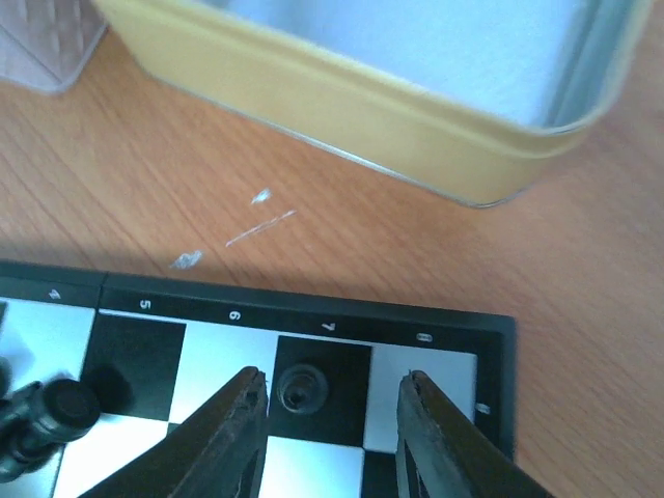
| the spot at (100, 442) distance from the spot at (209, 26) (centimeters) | 13.5 |
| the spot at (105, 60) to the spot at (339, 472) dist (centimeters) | 19.4 |
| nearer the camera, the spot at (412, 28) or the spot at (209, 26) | spot at (209, 26) |
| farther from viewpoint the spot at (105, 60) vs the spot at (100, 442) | spot at (105, 60) |
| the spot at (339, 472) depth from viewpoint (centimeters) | 12.5 |
